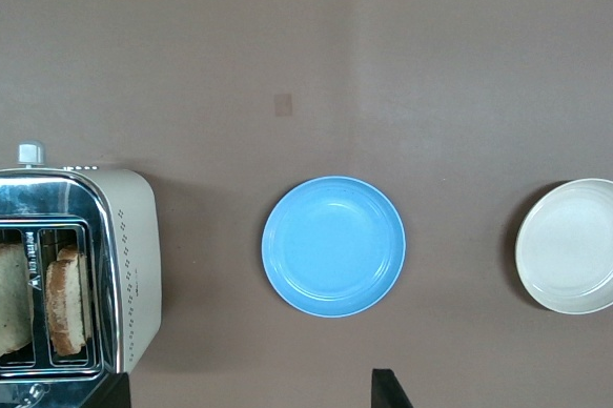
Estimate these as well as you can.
forward gap from fingertips along the tool axis to the blue plate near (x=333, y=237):
16.3 inches.
sideways and up-down TCP shift to the toaster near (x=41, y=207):
Left 8.4 inches, then up 2.4 inches.
fingertip-to-blue plate lateral offset:
Right 3.4 inches.
remaining gripper advance to the toaster:
8.7 inches.
